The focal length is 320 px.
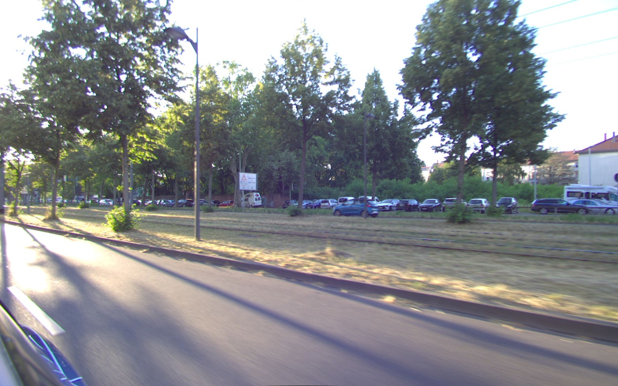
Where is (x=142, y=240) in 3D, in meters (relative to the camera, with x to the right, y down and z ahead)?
(-5.06, 1.46, 10.03)

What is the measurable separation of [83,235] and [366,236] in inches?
410

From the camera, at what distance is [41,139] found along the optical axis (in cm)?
1696

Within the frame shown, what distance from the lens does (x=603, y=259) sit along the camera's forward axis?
685 centimetres

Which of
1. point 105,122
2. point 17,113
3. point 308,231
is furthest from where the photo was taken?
point 17,113

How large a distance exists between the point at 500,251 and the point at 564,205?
2850 centimetres

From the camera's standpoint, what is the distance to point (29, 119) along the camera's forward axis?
16772 mm

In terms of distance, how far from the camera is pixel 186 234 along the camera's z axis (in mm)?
12034

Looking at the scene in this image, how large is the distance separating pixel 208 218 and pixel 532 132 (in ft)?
61.8

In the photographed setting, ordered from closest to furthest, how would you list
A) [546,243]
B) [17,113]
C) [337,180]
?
[546,243] → [17,113] → [337,180]

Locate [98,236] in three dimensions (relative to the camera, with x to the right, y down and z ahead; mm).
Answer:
(-7346, 1556, 11488)

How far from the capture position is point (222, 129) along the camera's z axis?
1050 inches

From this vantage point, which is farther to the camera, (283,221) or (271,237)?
(283,221)

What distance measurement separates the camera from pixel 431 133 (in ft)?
52.5

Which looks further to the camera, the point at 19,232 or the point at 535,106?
the point at 19,232

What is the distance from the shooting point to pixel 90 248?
31.4 feet

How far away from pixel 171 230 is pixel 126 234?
2.43 m

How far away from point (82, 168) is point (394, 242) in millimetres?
47001

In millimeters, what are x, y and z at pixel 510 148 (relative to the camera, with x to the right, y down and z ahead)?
(15020, -3046, 23356)

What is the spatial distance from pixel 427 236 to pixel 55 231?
1521 cm

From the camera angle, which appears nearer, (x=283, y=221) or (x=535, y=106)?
(x=535, y=106)

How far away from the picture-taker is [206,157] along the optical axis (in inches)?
1040

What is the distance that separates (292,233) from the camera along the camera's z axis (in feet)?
40.9
